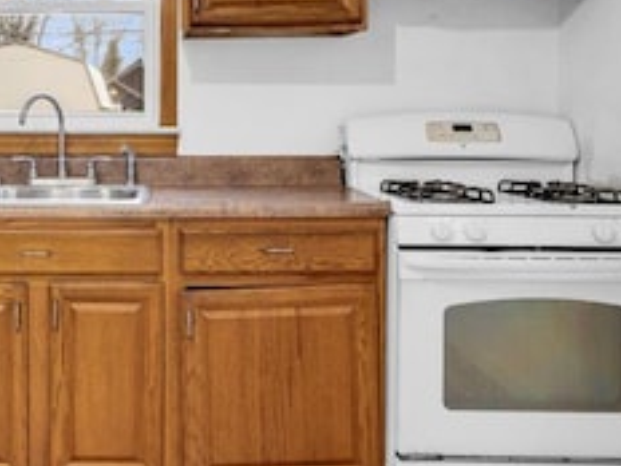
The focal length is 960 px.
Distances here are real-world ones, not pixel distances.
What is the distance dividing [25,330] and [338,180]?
4.19ft

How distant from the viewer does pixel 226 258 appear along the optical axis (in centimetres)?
279

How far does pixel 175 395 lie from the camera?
2798 mm

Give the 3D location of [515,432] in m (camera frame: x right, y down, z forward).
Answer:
(0.55, 0.54, 2.83)

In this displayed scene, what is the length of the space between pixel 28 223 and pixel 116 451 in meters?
0.71

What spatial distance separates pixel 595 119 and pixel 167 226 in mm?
1474

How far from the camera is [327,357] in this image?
2.86 m

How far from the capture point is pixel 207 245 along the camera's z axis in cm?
278

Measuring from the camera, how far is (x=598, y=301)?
9.24 feet

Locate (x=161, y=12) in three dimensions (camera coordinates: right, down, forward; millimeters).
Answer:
(-537, -799, 3386)

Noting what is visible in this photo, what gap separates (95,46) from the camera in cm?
340

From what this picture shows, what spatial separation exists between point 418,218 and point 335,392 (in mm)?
561

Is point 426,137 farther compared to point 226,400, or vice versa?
point 426,137

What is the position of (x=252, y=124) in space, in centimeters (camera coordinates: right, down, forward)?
(-21, -39, 344)

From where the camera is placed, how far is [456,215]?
278 centimetres

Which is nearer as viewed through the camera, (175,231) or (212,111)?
(175,231)

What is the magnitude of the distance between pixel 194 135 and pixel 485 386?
131 centimetres

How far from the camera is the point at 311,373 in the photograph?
286cm

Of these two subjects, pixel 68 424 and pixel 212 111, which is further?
pixel 212 111

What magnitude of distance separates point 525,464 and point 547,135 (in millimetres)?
1125

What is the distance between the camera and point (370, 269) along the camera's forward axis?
2.87m
